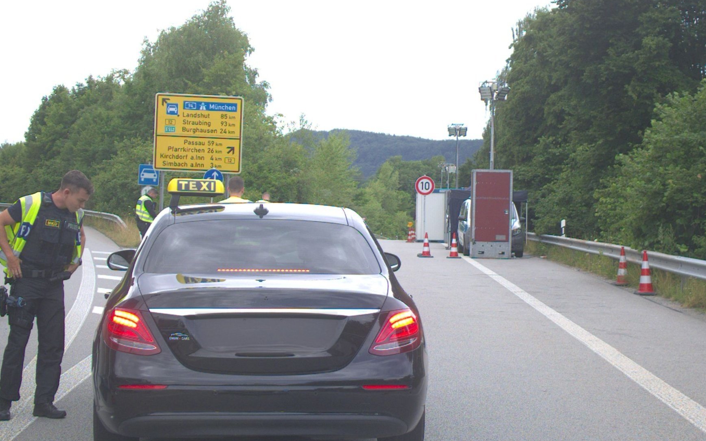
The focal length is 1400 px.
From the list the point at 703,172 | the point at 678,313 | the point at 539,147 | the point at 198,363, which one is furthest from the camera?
the point at 539,147

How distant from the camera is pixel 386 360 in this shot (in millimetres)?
6947

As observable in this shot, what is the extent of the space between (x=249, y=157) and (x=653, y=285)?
3051 centimetres

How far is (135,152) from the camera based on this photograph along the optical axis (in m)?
72.4

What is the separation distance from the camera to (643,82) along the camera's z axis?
42244 mm

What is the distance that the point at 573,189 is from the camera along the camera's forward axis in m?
48.1

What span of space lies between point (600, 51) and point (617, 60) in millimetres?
1750

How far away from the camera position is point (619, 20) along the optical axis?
43.2m

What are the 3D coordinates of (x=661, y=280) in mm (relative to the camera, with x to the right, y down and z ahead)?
(5422, 1056, 24490)

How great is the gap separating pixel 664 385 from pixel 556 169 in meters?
47.0

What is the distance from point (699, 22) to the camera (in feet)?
136

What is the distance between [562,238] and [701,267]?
23362 millimetres

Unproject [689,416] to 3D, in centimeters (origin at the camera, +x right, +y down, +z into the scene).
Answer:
(243, 140, 1005)

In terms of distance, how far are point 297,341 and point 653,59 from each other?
3567 cm

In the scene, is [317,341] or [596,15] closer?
[317,341]

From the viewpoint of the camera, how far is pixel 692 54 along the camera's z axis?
43.9m

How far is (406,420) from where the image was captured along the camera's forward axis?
7.00m

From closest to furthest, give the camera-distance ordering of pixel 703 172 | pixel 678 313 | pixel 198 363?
1. pixel 198 363
2. pixel 678 313
3. pixel 703 172

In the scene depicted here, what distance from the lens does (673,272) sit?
24.7 metres

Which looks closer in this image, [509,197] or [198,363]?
[198,363]

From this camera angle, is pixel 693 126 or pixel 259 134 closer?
pixel 693 126

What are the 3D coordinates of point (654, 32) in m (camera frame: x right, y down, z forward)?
(8.93, -5.54, 41.27)

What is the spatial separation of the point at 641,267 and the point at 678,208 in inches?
57.9
